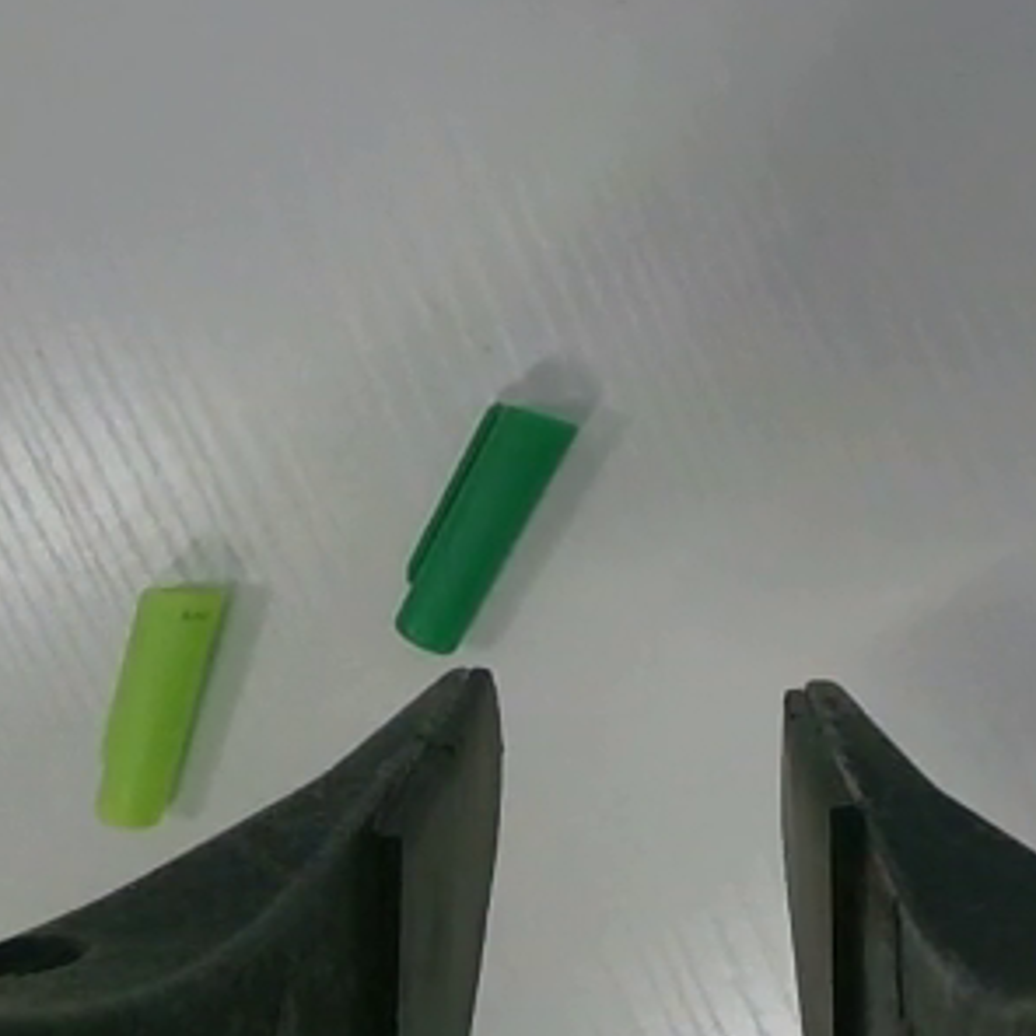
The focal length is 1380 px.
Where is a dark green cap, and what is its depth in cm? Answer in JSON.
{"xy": [516, 449], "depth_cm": 20.8}
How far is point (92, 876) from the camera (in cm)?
23.6
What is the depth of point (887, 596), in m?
0.21
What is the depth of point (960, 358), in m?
0.20
